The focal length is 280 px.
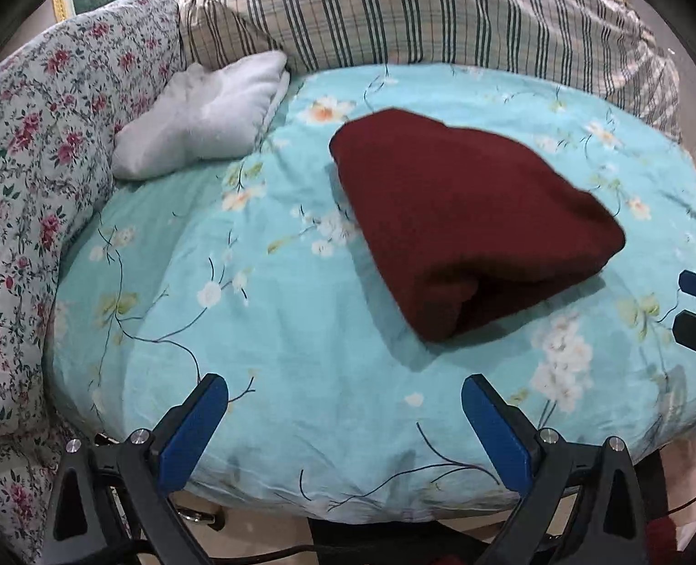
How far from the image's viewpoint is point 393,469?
0.496ft

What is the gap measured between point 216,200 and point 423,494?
385 mm

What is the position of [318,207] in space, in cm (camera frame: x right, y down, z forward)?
(-3.2, -8.1, 29.5)

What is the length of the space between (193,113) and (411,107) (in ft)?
1.23

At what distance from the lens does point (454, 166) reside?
211 mm

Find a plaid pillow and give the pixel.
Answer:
(441, 28)

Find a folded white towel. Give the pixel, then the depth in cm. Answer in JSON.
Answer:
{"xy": [204, 116], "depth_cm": 35.4}

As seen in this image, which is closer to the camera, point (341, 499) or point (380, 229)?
point (341, 499)

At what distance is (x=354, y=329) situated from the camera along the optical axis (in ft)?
0.69

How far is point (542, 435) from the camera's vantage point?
0.06m

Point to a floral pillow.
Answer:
(35, 170)

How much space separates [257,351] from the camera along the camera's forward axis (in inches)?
8.12

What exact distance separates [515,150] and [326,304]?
10.94 inches

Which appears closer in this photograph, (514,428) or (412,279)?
(514,428)

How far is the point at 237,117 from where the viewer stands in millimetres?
373

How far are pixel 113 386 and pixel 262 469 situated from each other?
17.5cm

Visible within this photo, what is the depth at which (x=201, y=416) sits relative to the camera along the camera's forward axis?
0.08 meters

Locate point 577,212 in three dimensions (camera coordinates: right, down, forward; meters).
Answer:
(0.211, -0.067, 0.190)

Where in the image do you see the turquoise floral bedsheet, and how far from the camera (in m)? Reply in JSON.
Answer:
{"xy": [268, 316], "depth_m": 0.224}

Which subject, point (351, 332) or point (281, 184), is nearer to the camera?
point (351, 332)

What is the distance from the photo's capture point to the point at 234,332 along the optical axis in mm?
218

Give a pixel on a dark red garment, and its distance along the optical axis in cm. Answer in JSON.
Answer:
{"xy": [463, 225], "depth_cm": 17.3}
